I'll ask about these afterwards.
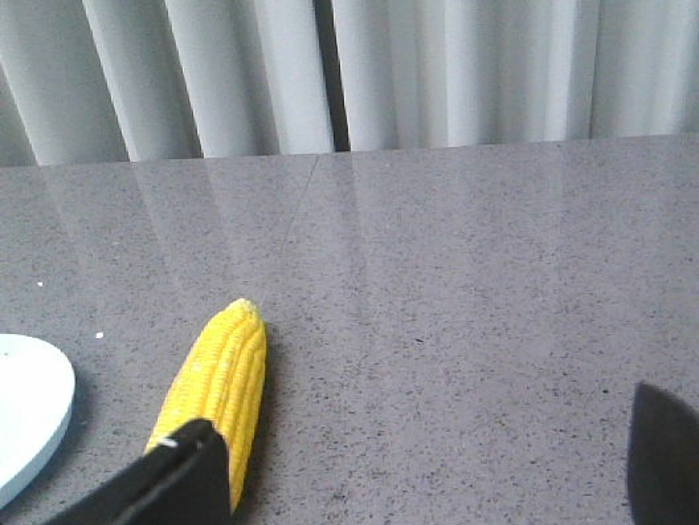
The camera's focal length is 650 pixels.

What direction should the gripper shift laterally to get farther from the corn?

right

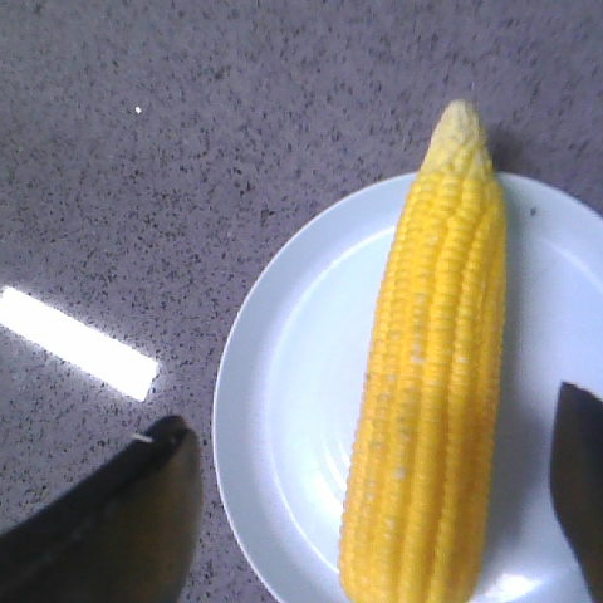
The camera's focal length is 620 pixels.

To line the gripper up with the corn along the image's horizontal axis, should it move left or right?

right

